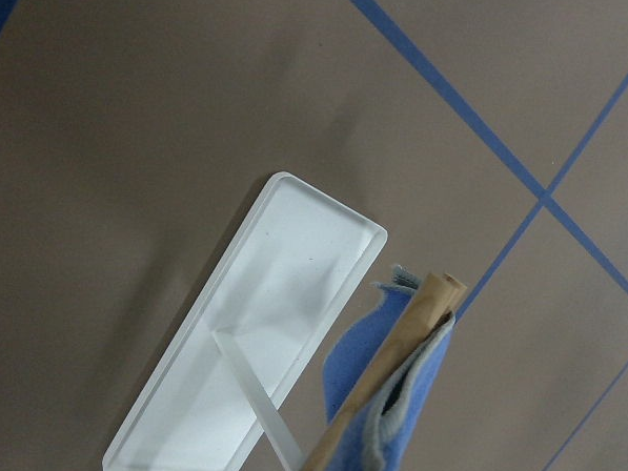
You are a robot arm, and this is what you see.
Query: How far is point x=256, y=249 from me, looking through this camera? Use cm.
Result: Roughly 32.1 centimetres
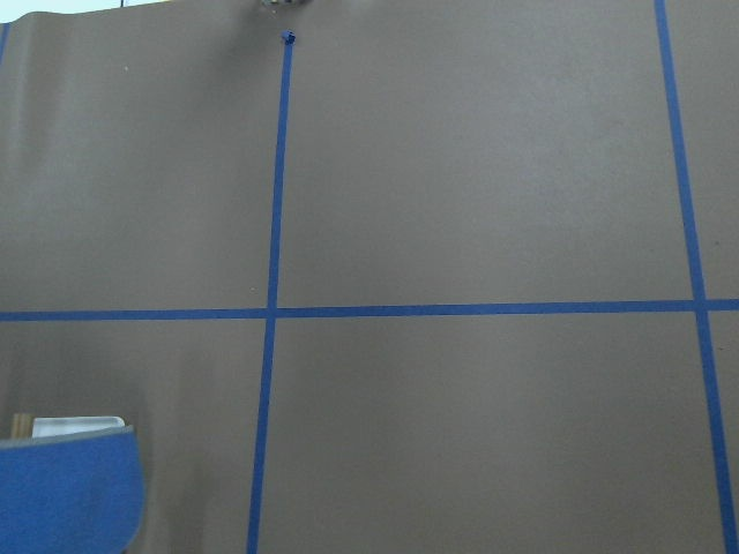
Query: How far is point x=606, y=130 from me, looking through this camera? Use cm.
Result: Roughly 52.3 centimetres
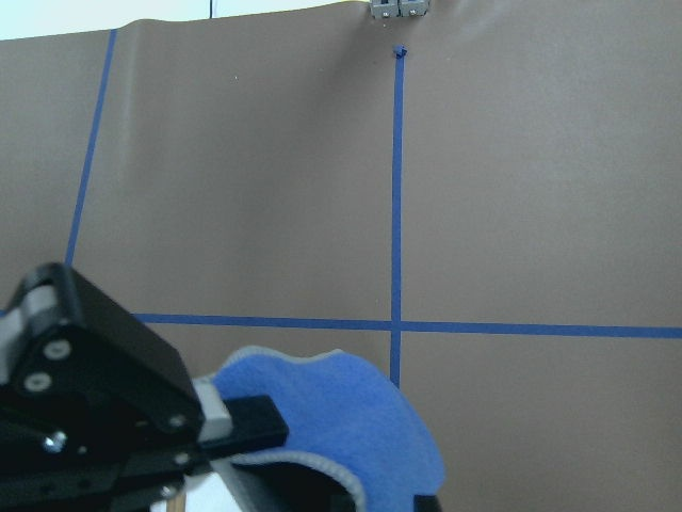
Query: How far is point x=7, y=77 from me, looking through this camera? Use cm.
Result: Roughly 69.7 centimetres
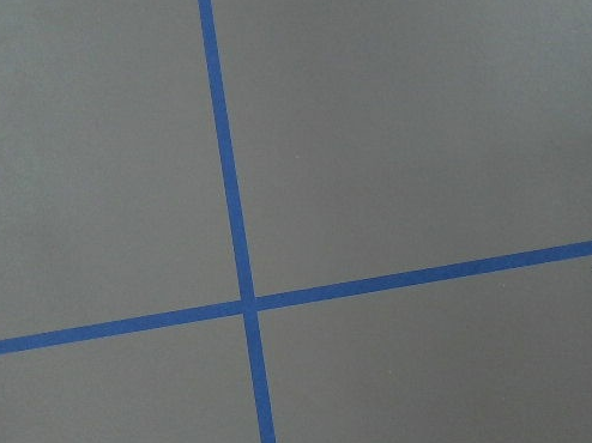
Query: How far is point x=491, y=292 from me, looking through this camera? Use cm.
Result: Roughly 38.5 centimetres
